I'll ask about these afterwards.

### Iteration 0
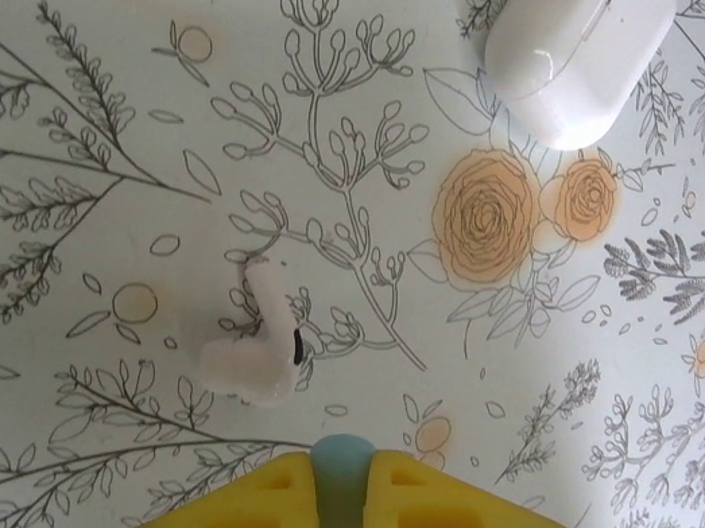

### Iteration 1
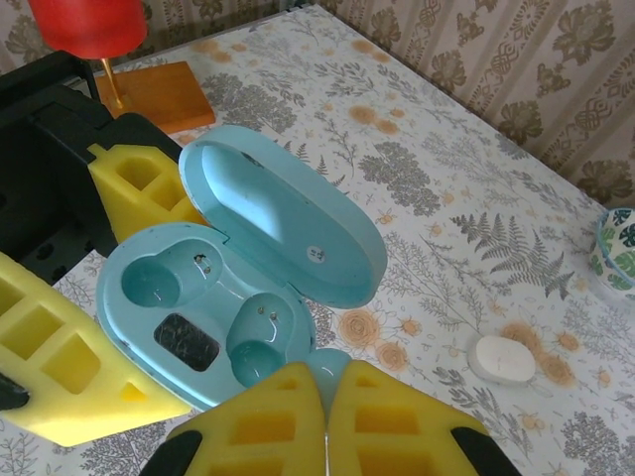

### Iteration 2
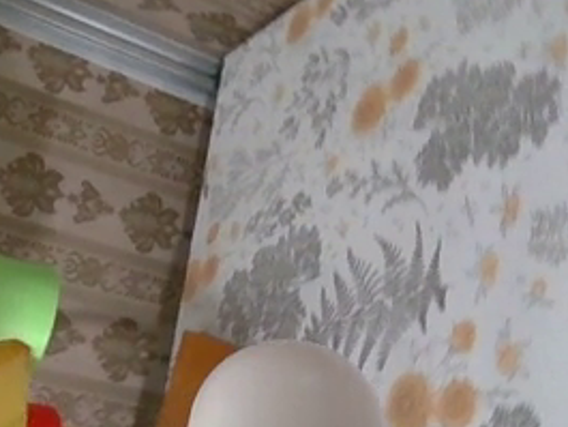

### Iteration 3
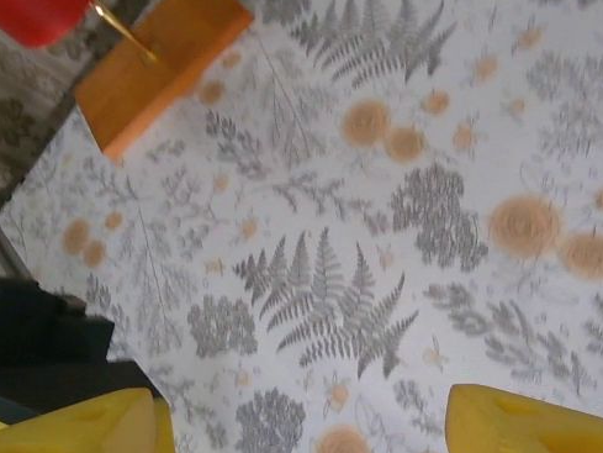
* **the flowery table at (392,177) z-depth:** 14.5 in
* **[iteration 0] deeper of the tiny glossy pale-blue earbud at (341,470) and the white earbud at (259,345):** the white earbud
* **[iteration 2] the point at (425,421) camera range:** 19.4 in
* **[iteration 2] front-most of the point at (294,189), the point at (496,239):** the point at (496,239)
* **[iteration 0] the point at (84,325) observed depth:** 4.1 in
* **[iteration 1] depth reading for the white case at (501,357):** 14.4 in
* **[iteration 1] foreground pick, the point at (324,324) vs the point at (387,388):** the point at (387,388)
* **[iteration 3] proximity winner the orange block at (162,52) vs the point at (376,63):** the point at (376,63)
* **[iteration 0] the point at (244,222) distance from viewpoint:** 4.7 in
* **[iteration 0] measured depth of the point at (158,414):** 4.5 in
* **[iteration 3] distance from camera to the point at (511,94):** 13.6 in
